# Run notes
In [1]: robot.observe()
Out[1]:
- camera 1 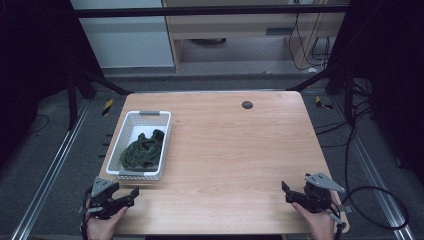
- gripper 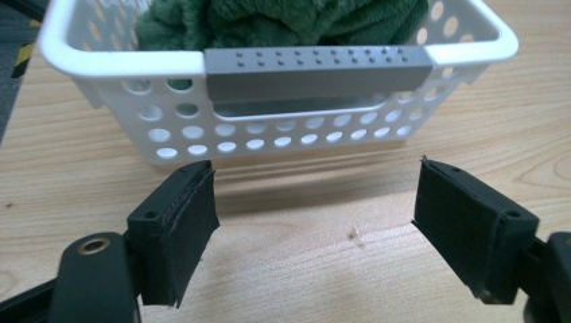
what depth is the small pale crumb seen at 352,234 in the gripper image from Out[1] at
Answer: Roughly 5.8 in.
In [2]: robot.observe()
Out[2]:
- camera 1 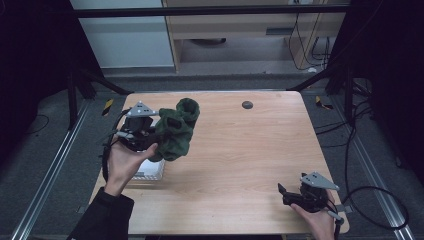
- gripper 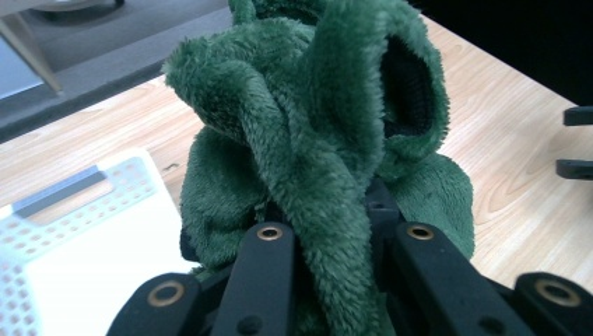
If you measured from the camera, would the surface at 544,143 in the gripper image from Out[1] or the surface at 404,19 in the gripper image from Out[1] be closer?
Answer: The surface at 404,19 in the gripper image from Out[1] is the nearer one.
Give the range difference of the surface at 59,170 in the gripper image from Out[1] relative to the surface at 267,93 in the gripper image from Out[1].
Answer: It's 1.8 in farther away.
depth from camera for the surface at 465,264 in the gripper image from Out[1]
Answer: 3.1 in, roughly.
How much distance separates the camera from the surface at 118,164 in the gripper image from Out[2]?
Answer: It's about 12.2 in away.
